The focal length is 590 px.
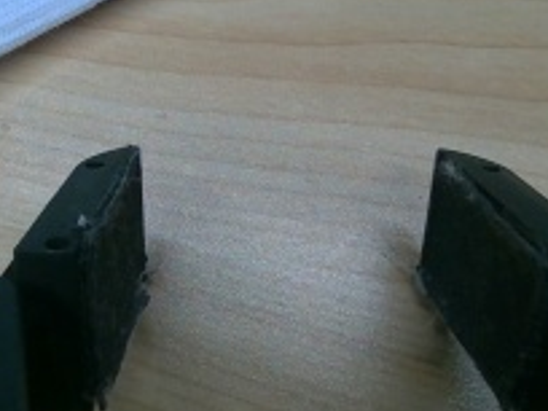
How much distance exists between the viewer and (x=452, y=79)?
0.129 metres

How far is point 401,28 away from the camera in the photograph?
0.135 m

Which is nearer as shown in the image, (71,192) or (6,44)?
(71,192)

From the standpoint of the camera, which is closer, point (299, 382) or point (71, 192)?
point (71, 192)

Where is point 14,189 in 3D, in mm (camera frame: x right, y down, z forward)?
(-51, -3, 111)

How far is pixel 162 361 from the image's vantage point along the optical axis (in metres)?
0.099

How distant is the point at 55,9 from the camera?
122 millimetres

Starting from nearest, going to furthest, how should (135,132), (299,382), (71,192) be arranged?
(71,192)
(299,382)
(135,132)

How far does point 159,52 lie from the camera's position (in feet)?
0.421

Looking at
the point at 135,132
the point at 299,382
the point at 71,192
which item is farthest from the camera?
the point at 135,132

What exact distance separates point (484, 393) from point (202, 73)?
0.082m

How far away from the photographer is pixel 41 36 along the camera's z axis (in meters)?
0.129

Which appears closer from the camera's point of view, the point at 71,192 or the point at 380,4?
the point at 71,192

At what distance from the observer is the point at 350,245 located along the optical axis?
11.0cm

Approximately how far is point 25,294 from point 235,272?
46 millimetres

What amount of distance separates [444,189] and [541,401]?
0.030 meters

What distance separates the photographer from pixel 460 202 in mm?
82

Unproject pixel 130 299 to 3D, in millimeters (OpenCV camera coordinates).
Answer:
(-21, 14, 86)

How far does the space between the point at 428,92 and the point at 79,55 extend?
0.077 meters

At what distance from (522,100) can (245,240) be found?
0.222 feet

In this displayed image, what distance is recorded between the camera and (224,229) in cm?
11.0

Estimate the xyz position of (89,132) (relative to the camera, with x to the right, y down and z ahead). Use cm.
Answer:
(-3.8, -1.5, 11.8)

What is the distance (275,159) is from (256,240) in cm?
1.8
